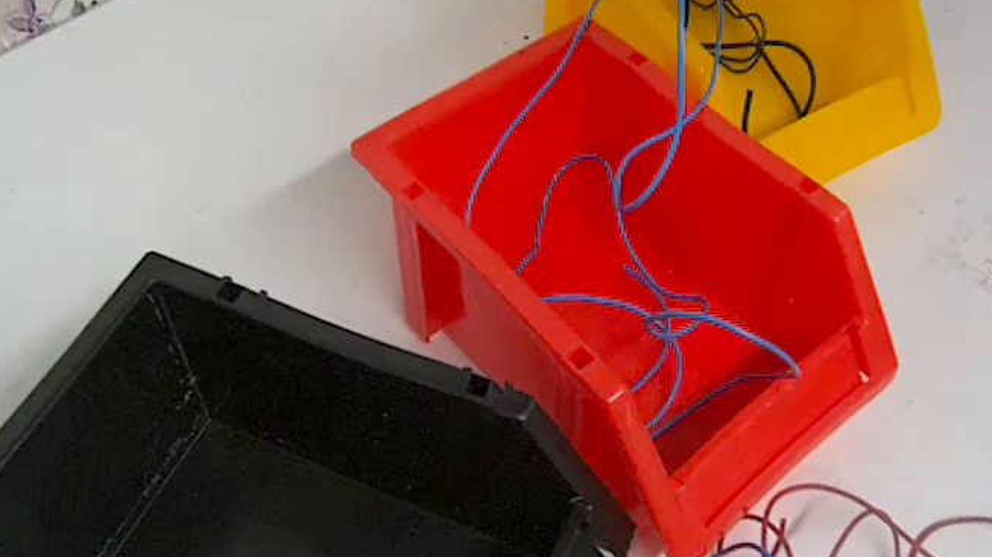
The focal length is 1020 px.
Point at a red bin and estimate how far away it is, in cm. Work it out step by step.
Position in the image: (745, 239)
Edges: (442, 95), (818, 441)
Span in pixels = sqrt((818 - 442)**2 + (441 - 95)**2) = 511 px
Actual span ~ 18.5 cm
Depth = focal length * actual span / span in pixels = 1020 * 18.5 / 511 = 36.9 cm
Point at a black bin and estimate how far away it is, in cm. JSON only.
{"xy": [268, 524], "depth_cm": 36.7}
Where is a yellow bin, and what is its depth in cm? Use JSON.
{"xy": [845, 62], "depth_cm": 49.8}
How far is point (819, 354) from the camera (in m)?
0.368
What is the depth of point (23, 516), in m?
0.309
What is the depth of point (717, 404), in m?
0.405
